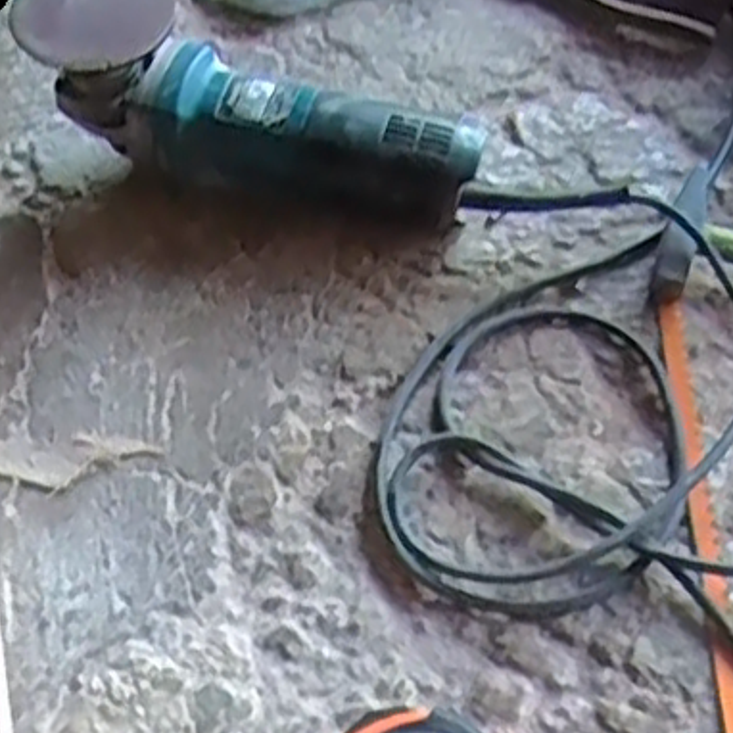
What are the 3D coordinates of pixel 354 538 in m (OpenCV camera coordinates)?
(-0.006, 0.086, 0.573)

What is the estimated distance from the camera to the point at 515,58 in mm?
770

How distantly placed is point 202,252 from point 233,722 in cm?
27.6

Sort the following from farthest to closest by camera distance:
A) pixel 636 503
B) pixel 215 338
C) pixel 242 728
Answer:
pixel 215 338 > pixel 636 503 > pixel 242 728

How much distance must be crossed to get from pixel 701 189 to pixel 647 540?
229 mm

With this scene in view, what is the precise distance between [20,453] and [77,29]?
9.22 inches

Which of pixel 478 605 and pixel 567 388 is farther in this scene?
pixel 567 388

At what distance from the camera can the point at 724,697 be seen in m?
0.519

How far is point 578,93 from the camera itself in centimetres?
76.6

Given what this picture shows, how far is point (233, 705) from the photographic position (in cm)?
52.4

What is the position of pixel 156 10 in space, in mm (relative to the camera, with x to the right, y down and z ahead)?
(-117, -198, 632)

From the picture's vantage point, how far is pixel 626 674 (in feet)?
1.738

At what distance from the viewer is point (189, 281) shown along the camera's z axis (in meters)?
0.660

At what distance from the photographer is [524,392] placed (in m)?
0.619

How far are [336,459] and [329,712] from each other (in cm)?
13.2

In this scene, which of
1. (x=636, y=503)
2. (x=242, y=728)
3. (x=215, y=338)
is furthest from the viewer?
(x=215, y=338)

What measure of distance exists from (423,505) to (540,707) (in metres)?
0.113

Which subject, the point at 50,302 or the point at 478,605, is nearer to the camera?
the point at 478,605

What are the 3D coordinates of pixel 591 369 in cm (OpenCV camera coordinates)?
(12.3, 0.2, 63.2)

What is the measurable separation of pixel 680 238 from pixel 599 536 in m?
0.187

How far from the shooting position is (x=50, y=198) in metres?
0.695

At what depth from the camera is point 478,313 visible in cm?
64.9

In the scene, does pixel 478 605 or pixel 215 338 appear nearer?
pixel 478 605
